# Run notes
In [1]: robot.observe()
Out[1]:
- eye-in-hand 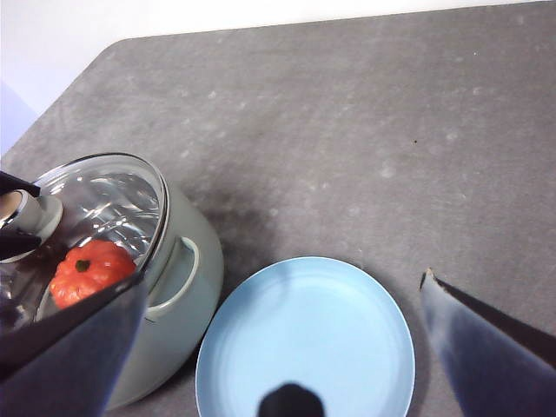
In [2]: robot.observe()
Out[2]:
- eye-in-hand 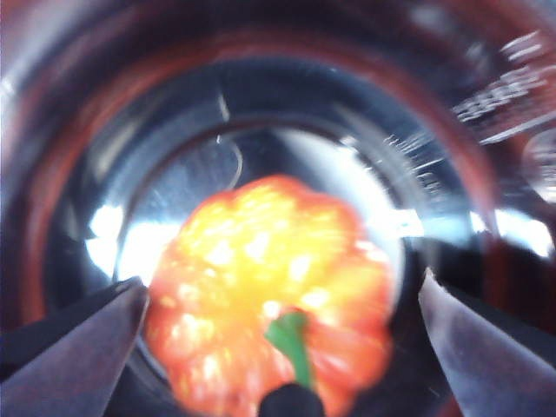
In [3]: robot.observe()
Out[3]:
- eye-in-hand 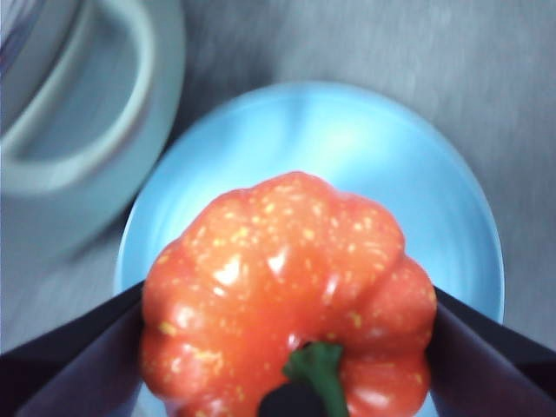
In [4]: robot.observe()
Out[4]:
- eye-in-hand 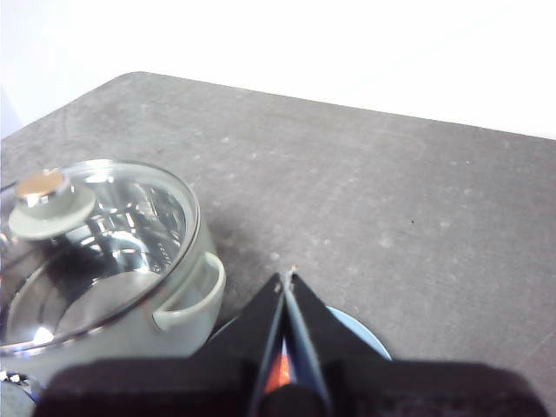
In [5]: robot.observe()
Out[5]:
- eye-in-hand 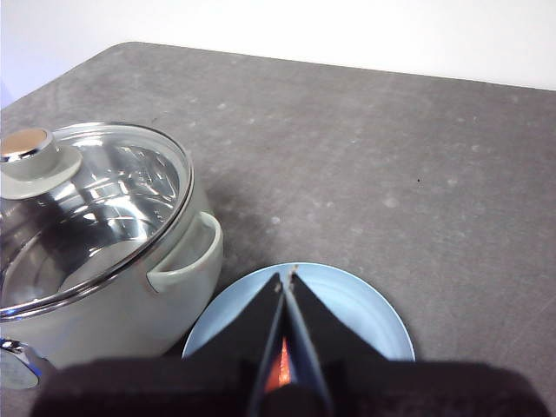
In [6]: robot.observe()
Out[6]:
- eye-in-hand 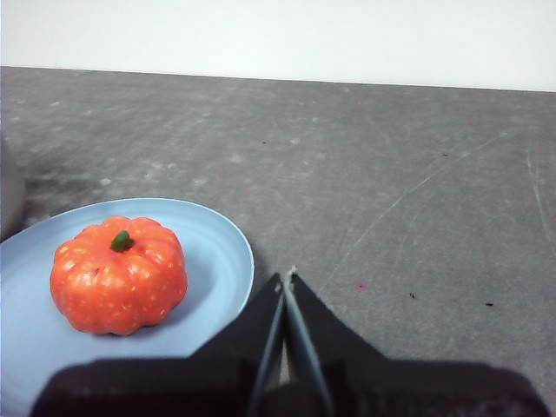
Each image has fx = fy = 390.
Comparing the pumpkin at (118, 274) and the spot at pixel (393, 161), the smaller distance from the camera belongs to the pumpkin at (118, 274).
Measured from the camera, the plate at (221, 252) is 317mm away.
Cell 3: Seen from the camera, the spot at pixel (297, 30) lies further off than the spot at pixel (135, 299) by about 149mm.
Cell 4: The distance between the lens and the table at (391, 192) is 584mm.
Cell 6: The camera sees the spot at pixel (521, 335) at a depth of 257mm.
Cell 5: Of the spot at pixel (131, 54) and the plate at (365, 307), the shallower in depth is the plate at (365, 307).
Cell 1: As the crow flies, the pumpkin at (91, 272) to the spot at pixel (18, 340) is 325mm.
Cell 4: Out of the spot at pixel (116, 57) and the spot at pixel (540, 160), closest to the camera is the spot at pixel (540, 160).
